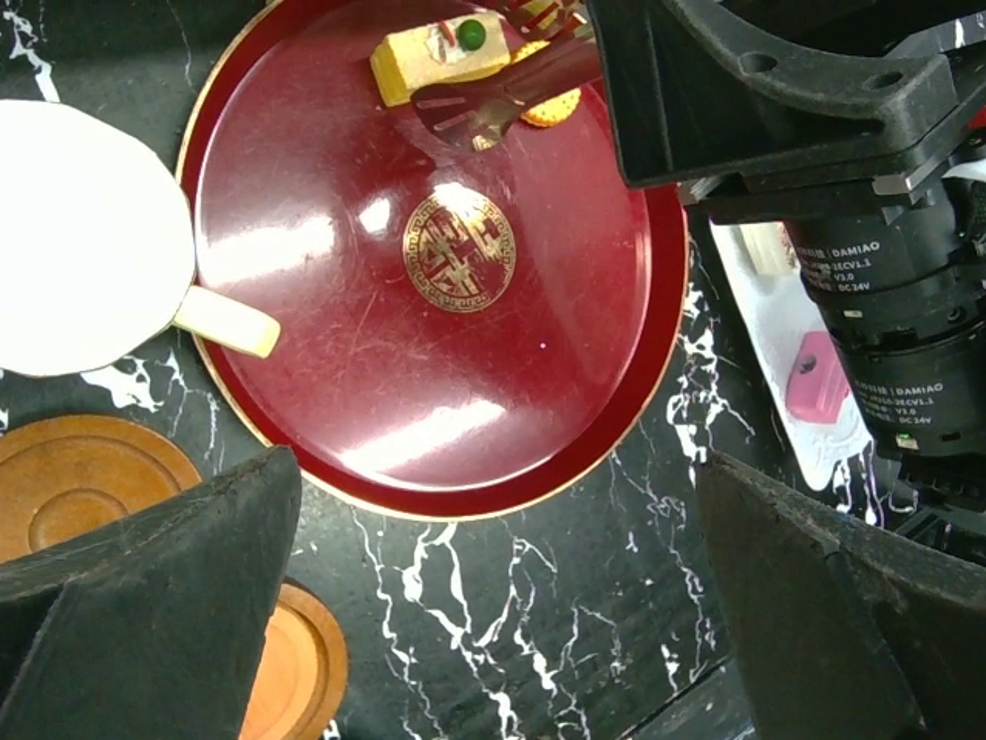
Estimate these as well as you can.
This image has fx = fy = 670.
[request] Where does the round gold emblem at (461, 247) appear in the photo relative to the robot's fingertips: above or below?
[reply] above
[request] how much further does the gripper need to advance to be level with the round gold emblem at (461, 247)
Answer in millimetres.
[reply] 221
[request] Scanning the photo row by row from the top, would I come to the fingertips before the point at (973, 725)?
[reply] yes
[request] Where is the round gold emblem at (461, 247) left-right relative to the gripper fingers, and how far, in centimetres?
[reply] 2.3 left
